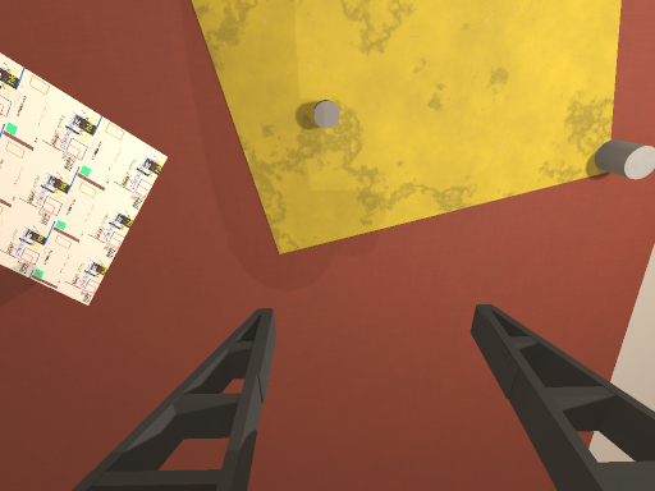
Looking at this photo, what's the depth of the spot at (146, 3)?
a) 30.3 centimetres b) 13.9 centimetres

a) 30.3 centimetres

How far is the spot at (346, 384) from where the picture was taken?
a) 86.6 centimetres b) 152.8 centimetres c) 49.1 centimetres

c) 49.1 centimetres

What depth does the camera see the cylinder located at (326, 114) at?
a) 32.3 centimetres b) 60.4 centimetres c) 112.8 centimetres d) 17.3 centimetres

a) 32.3 centimetres

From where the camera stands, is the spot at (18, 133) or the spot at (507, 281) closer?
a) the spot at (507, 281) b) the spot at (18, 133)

b) the spot at (18, 133)

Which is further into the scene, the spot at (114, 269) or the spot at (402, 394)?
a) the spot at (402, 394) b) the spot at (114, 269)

a) the spot at (402, 394)

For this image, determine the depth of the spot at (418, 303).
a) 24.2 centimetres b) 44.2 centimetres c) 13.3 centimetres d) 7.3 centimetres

b) 44.2 centimetres

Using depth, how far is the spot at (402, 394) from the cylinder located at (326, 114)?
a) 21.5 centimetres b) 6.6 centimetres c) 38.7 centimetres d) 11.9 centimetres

c) 38.7 centimetres

